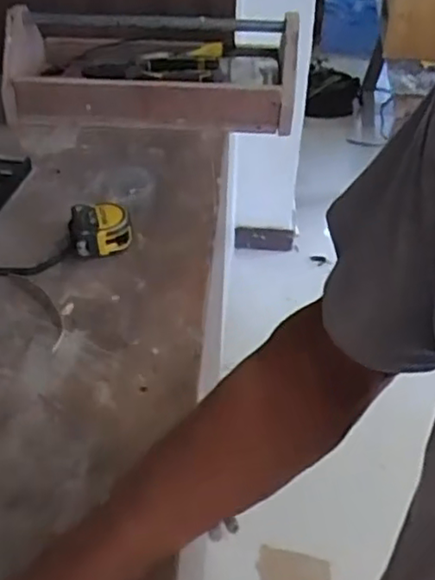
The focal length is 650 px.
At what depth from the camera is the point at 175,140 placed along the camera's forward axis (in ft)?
3.10

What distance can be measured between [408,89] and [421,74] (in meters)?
0.08

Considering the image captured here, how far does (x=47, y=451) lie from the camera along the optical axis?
21.47 inches

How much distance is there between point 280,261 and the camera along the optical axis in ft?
7.11

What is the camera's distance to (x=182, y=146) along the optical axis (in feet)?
3.06

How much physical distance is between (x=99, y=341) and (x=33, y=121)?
48.0 centimetres

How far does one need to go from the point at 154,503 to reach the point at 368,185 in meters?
0.24

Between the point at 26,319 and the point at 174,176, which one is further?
the point at 174,176

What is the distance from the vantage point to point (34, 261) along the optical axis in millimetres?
733

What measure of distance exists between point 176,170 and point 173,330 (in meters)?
0.31

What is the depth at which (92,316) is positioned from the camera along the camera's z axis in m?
0.67

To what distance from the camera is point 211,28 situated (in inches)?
38.67

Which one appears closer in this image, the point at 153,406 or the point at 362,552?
the point at 153,406

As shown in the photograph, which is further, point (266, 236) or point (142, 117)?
point (266, 236)

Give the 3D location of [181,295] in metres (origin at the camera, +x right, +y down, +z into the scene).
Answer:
(-0.040, 0.006, 0.711)

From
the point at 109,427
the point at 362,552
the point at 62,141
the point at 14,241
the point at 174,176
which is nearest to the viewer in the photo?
the point at 109,427

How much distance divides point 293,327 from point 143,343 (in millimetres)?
216

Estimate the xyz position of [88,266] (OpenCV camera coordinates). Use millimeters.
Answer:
(-145, -27, 724)

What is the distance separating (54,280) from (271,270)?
1.49 meters

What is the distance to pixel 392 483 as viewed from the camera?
4.681ft

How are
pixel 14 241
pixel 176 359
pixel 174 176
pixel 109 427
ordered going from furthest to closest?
pixel 174 176
pixel 14 241
pixel 176 359
pixel 109 427

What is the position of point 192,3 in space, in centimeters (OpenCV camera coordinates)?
(-4.7, -54.0, 121.3)

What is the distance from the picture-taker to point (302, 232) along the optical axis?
2222mm
